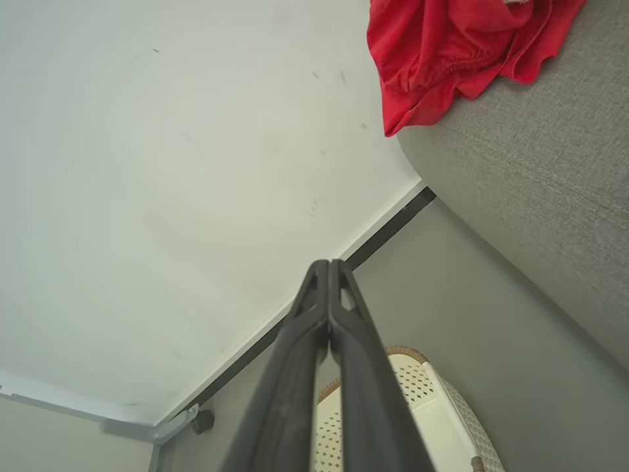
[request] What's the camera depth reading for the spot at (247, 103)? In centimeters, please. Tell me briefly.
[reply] About 56.5 cm.
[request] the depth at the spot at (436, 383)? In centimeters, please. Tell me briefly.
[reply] Roughly 34.4 cm from the viewpoint.
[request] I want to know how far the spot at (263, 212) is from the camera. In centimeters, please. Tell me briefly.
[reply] Somewhere near 67.4 cm.
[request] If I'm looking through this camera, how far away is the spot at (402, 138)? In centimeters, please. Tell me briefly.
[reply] That's 44.9 cm.
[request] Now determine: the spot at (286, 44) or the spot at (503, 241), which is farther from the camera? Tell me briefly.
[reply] It's the spot at (286, 44).
